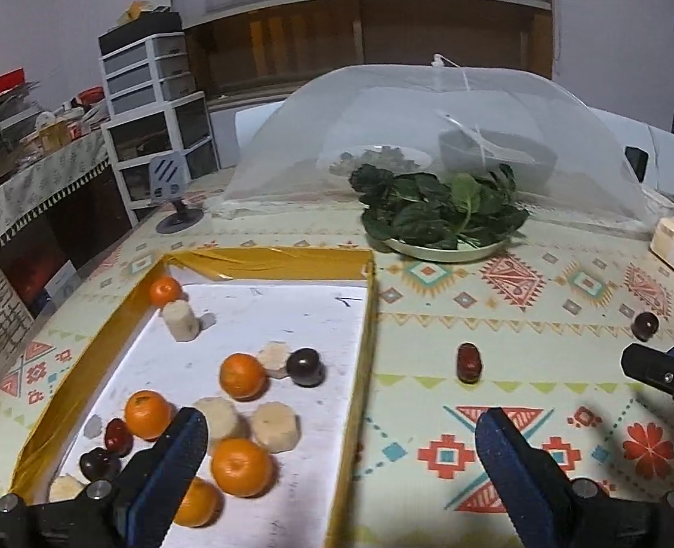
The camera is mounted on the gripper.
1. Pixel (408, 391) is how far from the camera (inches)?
10 inches
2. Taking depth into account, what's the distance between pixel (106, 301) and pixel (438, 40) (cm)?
148 centimeters
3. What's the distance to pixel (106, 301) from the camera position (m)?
0.39 meters
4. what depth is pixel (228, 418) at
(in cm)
21 centimeters
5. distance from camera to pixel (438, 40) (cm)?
124 centimeters
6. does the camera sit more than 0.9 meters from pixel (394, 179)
no
